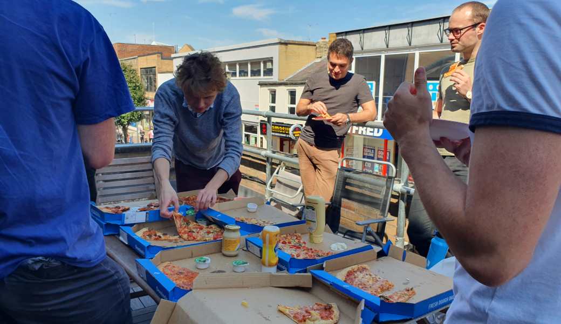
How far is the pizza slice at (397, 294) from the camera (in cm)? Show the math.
Endpoints: (382, 299), (415, 290)
Actual span ≈ 14.2 cm
Apparent span = √((415 - 382)² + (299 - 290)²) = 34 px
Focal length ≈ 420 px
Distance = focal length · actual span / apparent span = 420 · 14.2 / 34 = 175.4 cm
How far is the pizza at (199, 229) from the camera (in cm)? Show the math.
Endpoints: (174, 222), (222, 237)
Actual span ≈ 29.8 cm
Apparent span = √((222 - 174)² + (237 - 222)²) = 50 px
Distance = focal length · actual span / apparent span = 420 · 29.8 / 50 = 250.3 cm
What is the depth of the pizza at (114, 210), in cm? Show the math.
Endpoints: (99, 208), (129, 208)
Actual span ≈ 18.7 cm
Apparent span = 129 - 99 = 30 px
Distance = focal length · actual span / apparent span = 420 · 18.7 / 30 = 261.8 cm
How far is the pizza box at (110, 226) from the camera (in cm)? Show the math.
Endpoints: (92, 216), (130, 225)
Actual span ≈ 22.7 cm
Apparent span = √((130 - 92)² + (225 - 216)²) = 39 px
Distance = focal length · actual span / apparent span = 420 · 22.7 / 39 = 244.5 cm
